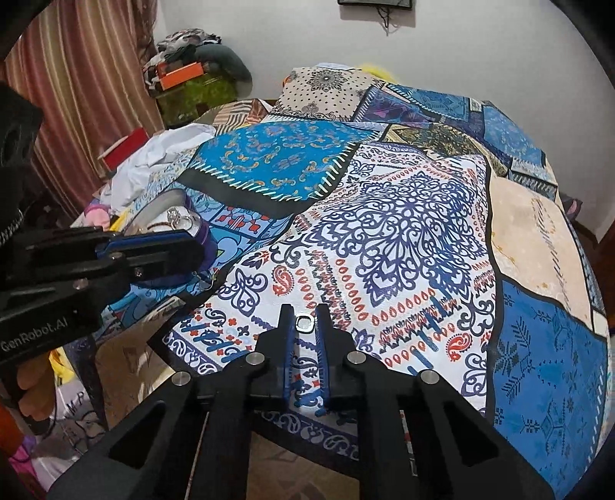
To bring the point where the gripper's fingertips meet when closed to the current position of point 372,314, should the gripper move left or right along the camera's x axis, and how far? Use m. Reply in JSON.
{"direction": "right", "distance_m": 0.037}

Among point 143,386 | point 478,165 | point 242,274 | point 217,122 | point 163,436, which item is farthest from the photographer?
point 217,122

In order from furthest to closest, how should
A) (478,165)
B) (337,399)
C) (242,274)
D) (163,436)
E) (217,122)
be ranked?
(217,122)
(478,165)
(242,274)
(337,399)
(163,436)

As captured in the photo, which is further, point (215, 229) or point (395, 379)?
point (215, 229)

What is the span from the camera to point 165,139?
741 mm

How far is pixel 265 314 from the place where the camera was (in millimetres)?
125

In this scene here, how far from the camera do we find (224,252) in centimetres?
20.2

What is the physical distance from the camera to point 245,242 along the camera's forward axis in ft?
0.678

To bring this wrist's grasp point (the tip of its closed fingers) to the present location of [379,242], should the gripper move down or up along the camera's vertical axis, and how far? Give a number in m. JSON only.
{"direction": "up", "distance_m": 0.044}

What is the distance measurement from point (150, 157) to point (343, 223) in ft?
2.617

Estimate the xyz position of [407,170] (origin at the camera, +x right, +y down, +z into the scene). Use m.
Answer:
(0.105, -0.081, 0.204)

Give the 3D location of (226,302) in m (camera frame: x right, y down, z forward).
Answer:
(-0.042, 0.028, 0.132)

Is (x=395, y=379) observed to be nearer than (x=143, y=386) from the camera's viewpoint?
Yes

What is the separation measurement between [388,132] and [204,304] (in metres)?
0.395

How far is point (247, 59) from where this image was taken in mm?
1235

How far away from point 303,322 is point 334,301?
0.020 metres

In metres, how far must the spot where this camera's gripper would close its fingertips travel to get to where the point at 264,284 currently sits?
0.030

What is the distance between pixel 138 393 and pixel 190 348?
0.043 metres

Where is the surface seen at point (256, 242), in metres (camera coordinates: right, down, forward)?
(-0.036, -0.011, 0.201)

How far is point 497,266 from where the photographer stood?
126 mm

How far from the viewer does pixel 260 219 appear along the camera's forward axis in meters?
0.223

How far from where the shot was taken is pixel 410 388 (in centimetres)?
6.3

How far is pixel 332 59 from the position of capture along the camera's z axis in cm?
106.7

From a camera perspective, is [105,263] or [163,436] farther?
[105,263]

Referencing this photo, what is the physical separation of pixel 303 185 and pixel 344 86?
0.445 metres

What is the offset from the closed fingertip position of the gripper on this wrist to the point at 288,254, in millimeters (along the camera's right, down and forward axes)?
(-8, -37, 14)

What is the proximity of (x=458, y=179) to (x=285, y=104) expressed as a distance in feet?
1.727
